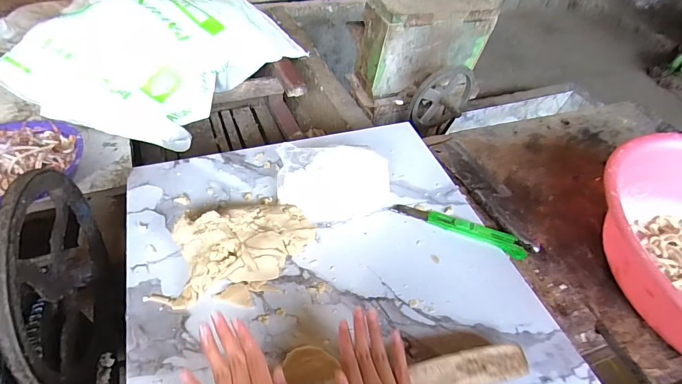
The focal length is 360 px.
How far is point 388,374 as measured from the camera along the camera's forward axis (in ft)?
1.170

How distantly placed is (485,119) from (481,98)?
13.4 cm

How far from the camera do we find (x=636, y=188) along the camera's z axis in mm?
583

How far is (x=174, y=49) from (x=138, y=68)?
98 mm

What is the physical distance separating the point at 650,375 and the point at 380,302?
0.334m

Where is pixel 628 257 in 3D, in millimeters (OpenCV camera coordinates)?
(355, 81, 457)

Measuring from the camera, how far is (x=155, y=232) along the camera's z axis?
0.475m

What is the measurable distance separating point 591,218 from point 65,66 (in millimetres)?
1097

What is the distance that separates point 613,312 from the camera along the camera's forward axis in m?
0.490

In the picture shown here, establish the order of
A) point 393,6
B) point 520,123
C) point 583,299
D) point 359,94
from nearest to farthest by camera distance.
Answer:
1. point 583,299
2. point 520,123
3. point 393,6
4. point 359,94

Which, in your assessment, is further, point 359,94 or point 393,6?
point 359,94

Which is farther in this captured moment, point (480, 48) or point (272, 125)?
point (272, 125)

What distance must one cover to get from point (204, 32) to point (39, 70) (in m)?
0.368

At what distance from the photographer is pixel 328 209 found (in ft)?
1.729

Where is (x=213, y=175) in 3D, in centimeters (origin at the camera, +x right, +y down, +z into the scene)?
(-20.0, -2.7, 54.9)

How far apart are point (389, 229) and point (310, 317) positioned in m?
0.172

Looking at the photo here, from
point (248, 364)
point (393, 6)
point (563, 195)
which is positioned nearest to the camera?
point (248, 364)

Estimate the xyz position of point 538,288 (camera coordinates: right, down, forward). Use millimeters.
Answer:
(272, 133, 508)

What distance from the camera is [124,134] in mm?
845

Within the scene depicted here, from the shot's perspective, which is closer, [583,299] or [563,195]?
[583,299]

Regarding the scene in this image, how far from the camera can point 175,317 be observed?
1.346 ft

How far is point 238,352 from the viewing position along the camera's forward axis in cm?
33.2

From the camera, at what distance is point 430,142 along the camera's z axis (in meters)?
0.662
